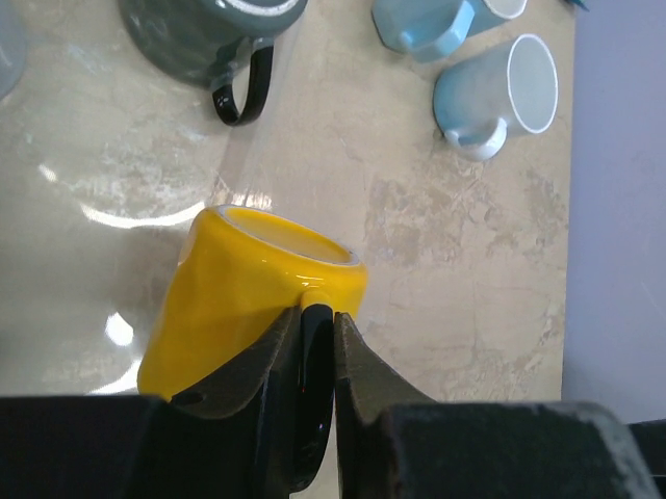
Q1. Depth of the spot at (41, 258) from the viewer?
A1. Around 230 mm

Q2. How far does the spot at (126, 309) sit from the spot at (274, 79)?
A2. Around 198 mm

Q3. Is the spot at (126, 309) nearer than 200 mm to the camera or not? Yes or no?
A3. No

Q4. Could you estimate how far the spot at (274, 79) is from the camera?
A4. Around 312 mm

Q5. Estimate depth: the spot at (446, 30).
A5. Around 284 mm

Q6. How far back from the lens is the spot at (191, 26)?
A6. Around 213 mm

